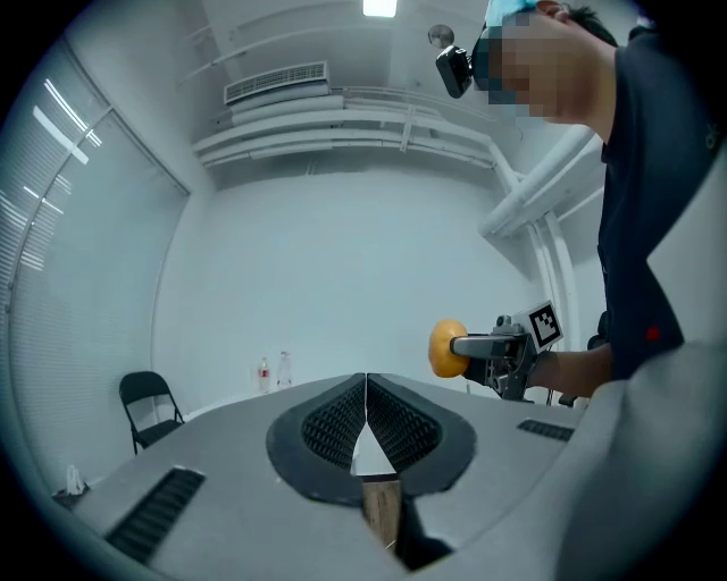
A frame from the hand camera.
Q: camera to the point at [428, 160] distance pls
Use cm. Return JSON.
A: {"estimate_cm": 173.3}
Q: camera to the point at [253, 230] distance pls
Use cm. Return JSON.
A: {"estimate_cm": 138.9}
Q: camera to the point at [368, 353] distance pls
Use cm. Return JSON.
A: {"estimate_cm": 115.5}
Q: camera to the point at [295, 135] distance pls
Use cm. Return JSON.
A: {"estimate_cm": 121.5}
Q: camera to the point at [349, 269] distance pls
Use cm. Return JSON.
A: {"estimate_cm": 131.7}
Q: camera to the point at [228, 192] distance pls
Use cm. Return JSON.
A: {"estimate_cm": 153.0}
